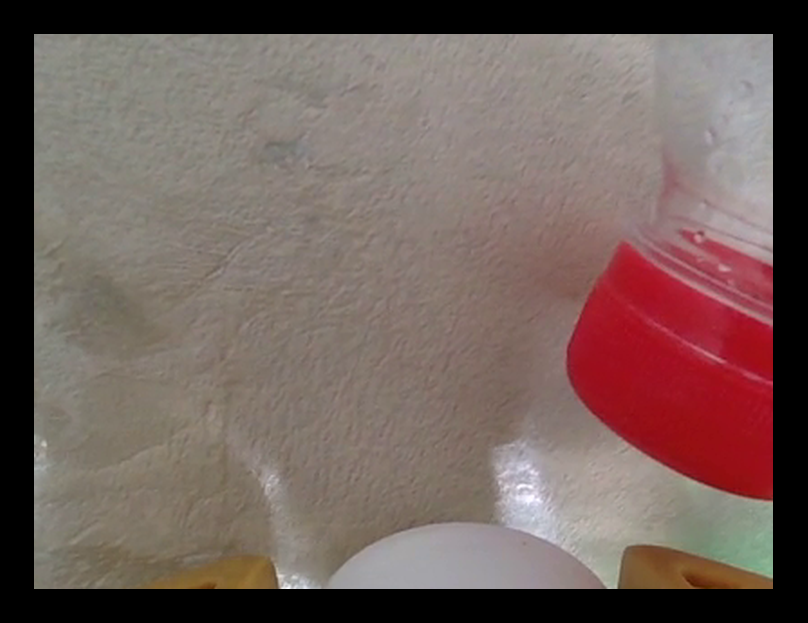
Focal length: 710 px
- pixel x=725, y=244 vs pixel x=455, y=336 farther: pixel x=455, y=336
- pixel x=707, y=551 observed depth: 12 cm
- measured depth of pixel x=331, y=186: 9 cm
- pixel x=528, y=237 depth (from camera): 9 cm
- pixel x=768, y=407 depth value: 7 cm
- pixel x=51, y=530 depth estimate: 9 cm
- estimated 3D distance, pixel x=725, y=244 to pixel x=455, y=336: 4 cm
